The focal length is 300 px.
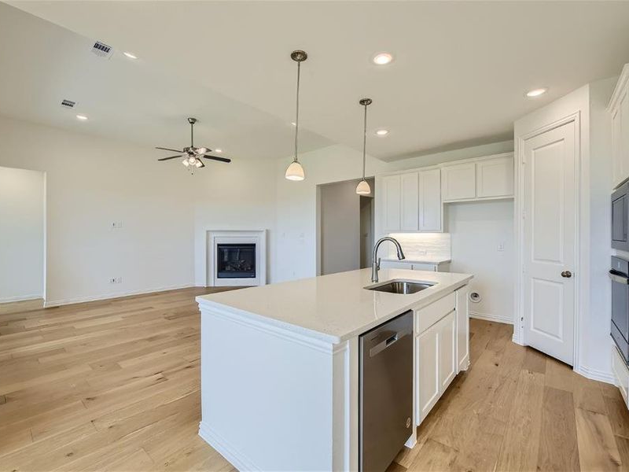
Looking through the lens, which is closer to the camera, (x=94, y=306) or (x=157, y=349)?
(x=157, y=349)

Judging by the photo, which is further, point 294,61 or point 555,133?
point 555,133

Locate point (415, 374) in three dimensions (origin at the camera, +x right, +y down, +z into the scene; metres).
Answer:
(0.59, 0.81, 1.72)

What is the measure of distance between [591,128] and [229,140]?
5069 millimetres

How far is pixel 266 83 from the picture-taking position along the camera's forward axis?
2563 mm

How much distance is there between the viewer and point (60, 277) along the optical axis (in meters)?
5.03

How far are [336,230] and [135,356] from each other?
4.88m

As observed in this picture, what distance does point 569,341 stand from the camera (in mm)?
2736

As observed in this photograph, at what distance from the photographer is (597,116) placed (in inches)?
99.3

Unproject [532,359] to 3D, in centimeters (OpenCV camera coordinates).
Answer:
(216, 123, 292)

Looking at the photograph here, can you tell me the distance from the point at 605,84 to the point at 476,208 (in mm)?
2079

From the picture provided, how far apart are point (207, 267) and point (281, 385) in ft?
19.8

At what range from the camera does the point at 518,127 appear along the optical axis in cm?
331

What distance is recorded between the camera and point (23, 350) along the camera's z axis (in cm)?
321

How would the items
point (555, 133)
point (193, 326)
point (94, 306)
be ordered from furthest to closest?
point (94, 306) → point (193, 326) → point (555, 133)

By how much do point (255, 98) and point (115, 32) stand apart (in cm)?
117

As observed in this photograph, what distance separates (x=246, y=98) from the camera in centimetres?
284

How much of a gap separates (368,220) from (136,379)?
6.67 meters

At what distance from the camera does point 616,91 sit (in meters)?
2.19

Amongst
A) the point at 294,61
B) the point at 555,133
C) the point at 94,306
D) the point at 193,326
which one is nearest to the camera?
the point at 294,61

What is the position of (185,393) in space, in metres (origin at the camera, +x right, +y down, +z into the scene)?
(-1.02, 1.25, 2.35)

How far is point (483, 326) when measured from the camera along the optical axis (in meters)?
4.03

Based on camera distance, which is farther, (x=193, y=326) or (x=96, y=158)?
(x=96, y=158)
